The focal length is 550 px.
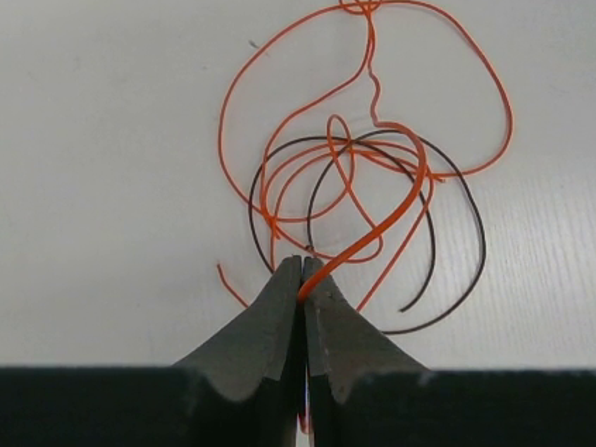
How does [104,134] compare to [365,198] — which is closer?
[365,198]

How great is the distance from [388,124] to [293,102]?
57 mm

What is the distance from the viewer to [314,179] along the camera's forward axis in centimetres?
32.0

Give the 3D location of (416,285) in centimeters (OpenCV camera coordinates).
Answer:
(6.6, 3.4, 30.8)

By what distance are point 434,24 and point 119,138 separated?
0.202 m

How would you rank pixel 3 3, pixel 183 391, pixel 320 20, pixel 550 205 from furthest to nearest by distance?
pixel 3 3 > pixel 320 20 > pixel 550 205 > pixel 183 391

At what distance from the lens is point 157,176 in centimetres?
33.4

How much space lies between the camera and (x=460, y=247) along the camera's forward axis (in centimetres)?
30.6

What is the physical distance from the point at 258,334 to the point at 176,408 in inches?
2.36

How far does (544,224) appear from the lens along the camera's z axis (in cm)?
30.0

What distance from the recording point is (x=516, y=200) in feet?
0.996

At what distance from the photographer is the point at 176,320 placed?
12.83 inches

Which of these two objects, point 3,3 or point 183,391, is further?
point 3,3

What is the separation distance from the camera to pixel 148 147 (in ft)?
1.105

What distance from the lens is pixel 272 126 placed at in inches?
12.85

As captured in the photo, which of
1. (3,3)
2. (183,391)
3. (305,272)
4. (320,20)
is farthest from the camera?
(3,3)

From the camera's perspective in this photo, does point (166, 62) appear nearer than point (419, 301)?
No

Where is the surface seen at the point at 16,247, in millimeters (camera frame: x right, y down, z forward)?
(-174, 15, 344)

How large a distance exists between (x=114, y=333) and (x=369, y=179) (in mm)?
175

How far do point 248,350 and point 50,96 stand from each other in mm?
319

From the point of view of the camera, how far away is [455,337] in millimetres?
303

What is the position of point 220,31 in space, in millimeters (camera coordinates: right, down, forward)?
(-47, -118, 336)

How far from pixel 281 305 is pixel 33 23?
1.095 feet
